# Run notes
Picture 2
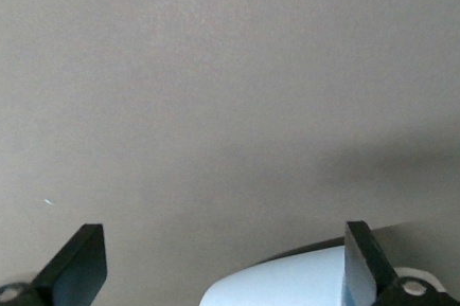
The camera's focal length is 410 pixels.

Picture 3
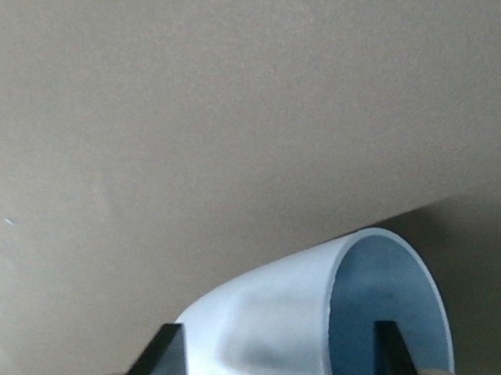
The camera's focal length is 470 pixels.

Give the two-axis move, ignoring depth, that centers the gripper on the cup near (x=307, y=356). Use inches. right by 0.4in, up by 0.6in
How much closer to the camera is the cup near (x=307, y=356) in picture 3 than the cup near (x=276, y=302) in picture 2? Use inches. 2.9in
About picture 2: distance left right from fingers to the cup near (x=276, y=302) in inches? right by 0.9in
